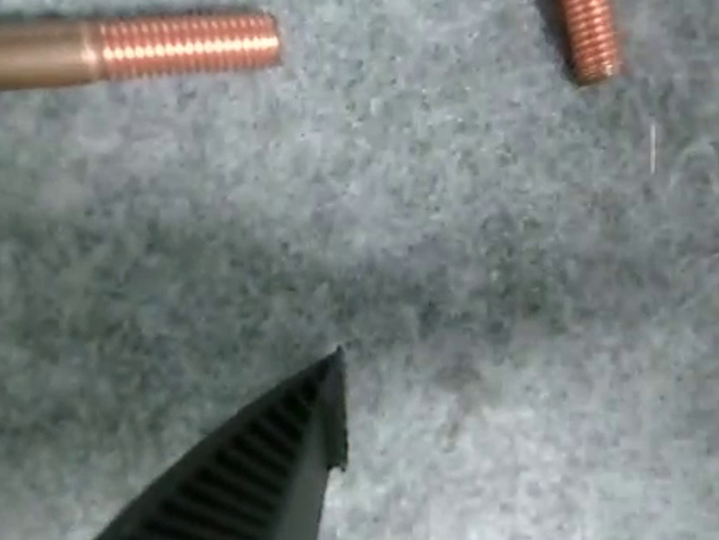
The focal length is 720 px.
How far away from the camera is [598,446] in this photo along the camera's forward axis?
0.432 feet

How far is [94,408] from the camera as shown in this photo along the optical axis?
0.392ft

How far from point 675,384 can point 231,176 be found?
0.09m

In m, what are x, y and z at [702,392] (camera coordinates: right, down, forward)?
(0.065, 0.023, 0.135)

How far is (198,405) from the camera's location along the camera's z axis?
122 mm

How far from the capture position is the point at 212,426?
123 mm

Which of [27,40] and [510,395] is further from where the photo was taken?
[510,395]

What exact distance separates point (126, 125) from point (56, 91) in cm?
1.2

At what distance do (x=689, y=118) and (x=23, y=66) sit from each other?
115 millimetres

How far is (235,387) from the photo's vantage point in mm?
123

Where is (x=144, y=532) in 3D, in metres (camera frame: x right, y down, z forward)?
(-0.026, 0.031, 0.087)

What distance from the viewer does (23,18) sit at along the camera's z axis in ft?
0.38

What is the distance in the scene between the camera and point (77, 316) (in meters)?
0.12

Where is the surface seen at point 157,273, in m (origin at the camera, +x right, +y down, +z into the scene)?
(-0.033, 0.001, 0.120)

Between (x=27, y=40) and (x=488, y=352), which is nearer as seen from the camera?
(x=27, y=40)

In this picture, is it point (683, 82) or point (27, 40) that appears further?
point (683, 82)

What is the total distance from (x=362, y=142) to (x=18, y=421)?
0.237ft

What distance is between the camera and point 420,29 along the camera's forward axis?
0.415ft

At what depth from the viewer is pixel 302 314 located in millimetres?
124

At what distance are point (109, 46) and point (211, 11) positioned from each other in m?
0.02
